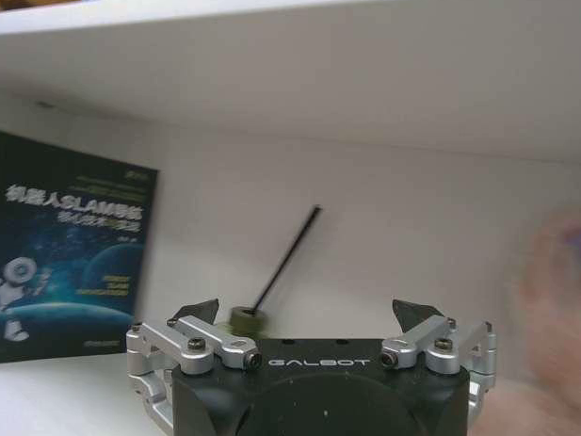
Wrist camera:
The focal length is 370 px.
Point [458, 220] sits 0.34 meters from the camera.
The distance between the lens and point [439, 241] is 0.34 meters.
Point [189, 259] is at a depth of 0.48 meters.
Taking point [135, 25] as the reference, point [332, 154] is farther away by 0.18 meters.
